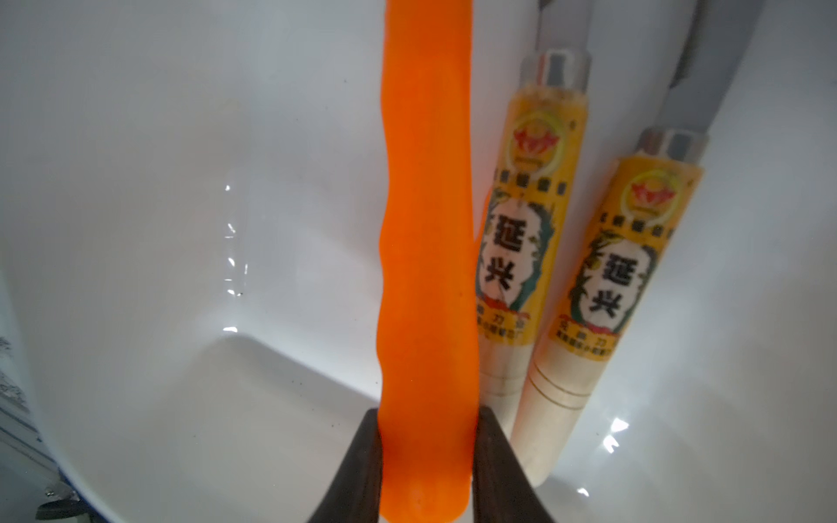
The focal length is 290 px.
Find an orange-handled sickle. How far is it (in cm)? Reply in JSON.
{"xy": [428, 354], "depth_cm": 7.7}
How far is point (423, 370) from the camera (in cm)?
7.7
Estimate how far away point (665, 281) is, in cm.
10.9
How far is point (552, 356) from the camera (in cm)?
11.3
